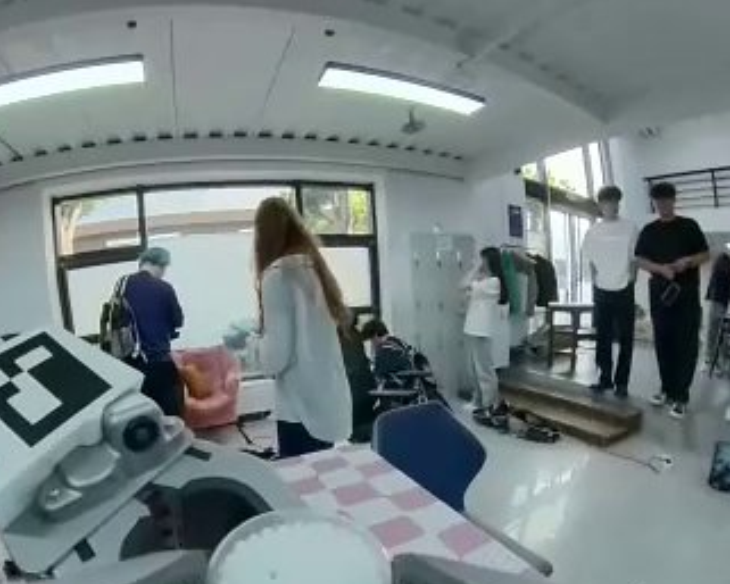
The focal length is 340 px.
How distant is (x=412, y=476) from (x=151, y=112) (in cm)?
326.2

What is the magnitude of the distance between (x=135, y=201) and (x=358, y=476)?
374.5cm

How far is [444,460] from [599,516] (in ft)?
4.591

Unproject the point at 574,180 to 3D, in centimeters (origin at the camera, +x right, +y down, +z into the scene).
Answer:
(337.7, -191.9, 545.3)

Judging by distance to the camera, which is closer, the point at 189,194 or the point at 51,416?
the point at 51,416

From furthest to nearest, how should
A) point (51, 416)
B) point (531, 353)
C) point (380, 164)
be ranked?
point (531, 353) → point (380, 164) → point (51, 416)

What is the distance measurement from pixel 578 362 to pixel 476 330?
1907 millimetres

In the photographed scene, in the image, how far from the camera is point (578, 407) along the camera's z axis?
108.55 inches

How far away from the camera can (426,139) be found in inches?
156.77

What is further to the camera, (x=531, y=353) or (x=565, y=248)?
(x=565, y=248)

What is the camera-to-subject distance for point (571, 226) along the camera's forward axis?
5387mm

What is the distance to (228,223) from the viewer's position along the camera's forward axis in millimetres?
3669

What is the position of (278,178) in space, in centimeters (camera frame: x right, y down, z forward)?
(-93.2, -131.2, 387.2)

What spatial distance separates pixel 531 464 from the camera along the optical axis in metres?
2.192

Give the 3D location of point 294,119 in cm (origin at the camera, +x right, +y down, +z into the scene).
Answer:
(-61.5, -167.6, 324.5)

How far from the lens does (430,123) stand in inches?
141.07

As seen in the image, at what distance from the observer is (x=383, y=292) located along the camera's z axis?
4.290m

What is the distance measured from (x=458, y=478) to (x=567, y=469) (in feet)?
5.431

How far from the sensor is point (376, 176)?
4.226 m

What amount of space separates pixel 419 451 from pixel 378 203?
3.636 meters

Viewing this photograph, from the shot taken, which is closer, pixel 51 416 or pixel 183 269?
pixel 51 416

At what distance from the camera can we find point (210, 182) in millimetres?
3590

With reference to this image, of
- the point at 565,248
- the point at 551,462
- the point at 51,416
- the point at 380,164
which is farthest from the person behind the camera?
the point at 565,248
